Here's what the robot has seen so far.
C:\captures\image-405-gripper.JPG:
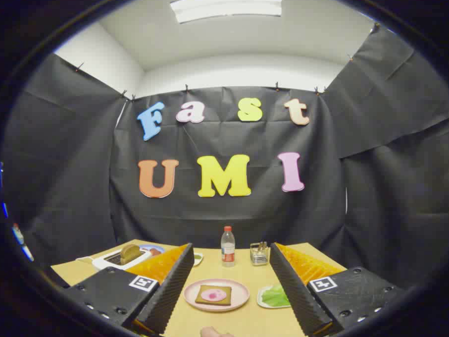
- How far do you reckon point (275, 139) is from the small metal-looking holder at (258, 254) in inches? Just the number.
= 35.1
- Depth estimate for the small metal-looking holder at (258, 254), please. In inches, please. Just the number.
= 24.6
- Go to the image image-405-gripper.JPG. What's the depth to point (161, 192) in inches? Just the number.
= 42.5
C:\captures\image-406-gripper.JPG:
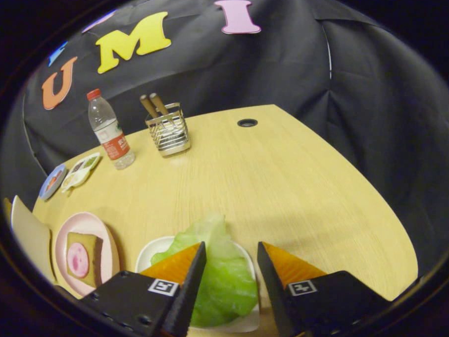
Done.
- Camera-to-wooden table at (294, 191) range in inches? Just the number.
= 8.6
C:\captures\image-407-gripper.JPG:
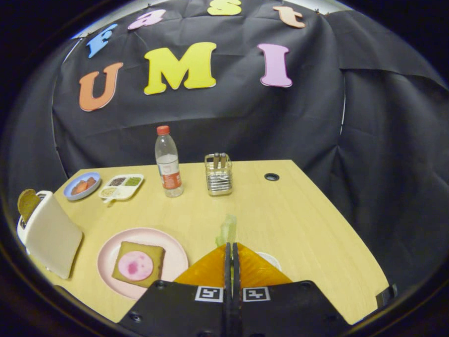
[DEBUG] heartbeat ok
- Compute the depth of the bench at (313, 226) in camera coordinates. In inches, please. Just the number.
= 12.9
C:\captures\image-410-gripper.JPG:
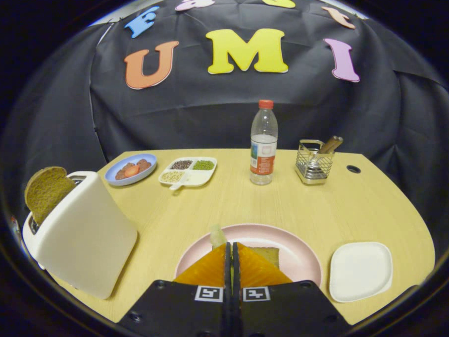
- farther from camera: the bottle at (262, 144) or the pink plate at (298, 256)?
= bottle
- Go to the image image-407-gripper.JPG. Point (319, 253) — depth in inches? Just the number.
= 9.8
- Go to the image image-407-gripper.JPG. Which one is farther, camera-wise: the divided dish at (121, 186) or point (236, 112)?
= point (236, 112)
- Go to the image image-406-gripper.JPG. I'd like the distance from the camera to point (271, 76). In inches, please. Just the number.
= 23.1
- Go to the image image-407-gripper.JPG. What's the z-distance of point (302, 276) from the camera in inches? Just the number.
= 8.1
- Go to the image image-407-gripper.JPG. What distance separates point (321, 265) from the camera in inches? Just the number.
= 8.5
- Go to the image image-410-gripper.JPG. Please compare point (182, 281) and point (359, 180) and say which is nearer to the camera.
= point (182, 281)
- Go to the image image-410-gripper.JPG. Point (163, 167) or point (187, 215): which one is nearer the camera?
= point (187, 215)
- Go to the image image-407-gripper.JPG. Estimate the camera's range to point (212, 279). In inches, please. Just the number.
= 3.0
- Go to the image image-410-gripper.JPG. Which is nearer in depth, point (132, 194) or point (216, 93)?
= point (132, 194)
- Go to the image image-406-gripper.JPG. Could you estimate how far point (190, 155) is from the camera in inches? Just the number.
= 13.9
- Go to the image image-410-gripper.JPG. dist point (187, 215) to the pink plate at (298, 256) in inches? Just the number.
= 9.6
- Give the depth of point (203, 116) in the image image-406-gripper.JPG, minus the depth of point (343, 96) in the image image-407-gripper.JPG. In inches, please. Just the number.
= -3.3
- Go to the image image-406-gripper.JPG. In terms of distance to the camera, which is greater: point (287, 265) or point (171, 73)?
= point (171, 73)
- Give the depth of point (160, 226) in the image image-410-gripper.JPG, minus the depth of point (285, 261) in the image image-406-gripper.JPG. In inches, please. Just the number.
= 8.1
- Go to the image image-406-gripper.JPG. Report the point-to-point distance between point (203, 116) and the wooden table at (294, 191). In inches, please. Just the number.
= 17.0
